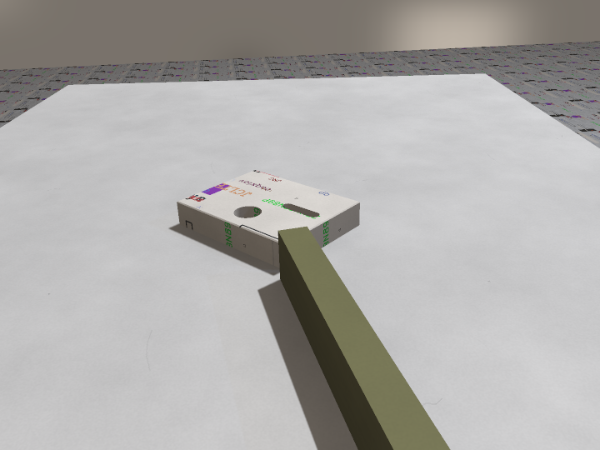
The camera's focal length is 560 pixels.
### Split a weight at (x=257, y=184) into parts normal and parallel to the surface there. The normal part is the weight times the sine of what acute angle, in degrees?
90°

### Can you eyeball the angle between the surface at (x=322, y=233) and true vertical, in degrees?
0°

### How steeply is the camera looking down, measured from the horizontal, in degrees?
26°

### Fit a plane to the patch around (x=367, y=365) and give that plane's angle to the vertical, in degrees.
90°

